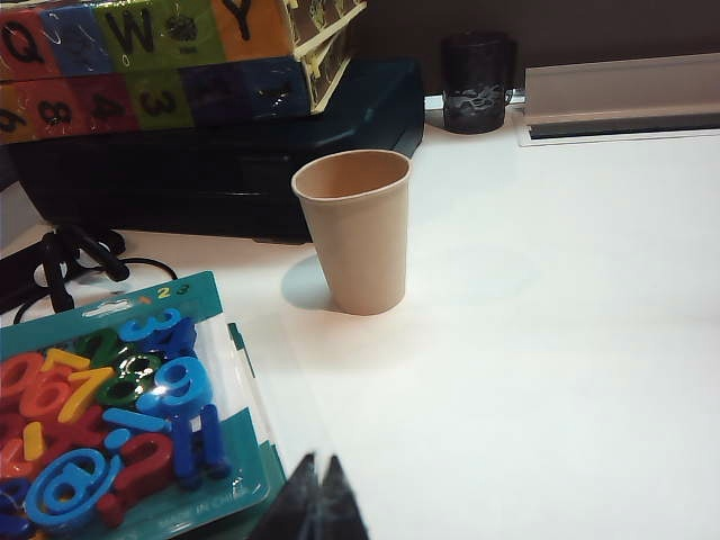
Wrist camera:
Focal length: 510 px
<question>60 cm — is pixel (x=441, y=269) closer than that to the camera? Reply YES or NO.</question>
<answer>YES</answer>
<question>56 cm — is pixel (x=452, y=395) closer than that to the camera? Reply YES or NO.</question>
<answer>YES</answer>
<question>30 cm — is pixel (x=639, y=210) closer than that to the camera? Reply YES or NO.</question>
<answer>NO</answer>
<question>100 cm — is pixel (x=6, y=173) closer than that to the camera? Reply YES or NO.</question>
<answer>YES</answer>
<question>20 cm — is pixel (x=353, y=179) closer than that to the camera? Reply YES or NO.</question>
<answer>NO</answer>
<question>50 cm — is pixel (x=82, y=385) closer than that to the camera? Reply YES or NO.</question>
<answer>YES</answer>
